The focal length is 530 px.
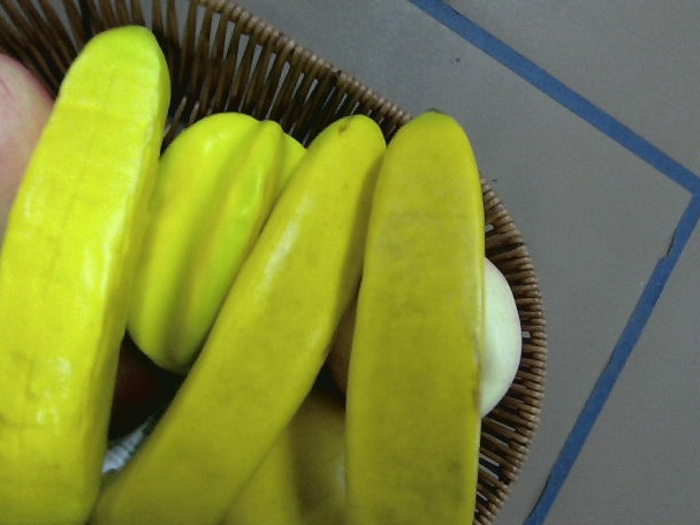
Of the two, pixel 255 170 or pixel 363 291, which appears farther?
pixel 255 170

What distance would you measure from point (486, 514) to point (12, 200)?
21.9 cm

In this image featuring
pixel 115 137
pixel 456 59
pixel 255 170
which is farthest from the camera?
pixel 456 59

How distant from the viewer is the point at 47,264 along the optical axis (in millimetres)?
145

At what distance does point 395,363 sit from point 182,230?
0.087 meters

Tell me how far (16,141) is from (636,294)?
0.966 feet

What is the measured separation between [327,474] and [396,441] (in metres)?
0.050

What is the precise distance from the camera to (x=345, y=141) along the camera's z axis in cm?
18.7

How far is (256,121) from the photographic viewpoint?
0.669 feet

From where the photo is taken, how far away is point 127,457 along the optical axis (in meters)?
0.169

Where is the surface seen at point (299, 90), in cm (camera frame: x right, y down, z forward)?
(-2.1, -7.2, 22.3)

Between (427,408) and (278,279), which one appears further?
(278,279)

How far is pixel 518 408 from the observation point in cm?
23.8

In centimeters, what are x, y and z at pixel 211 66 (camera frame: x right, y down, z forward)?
(-5.9, -8.4, 22.6)

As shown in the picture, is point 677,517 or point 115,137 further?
point 677,517

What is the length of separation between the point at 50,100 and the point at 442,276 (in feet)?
0.470

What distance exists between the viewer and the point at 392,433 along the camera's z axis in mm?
142

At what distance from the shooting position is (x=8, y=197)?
0.165 m

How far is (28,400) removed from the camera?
141mm

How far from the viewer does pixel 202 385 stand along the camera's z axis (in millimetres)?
159

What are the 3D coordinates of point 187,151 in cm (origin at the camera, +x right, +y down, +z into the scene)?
(-5.7, -3.9, 18.8)

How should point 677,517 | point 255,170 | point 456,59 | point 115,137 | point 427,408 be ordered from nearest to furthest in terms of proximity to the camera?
point 427,408 < point 115,137 < point 255,170 < point 456,59 < point 677,517

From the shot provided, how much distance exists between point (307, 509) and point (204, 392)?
5.6 centimetres
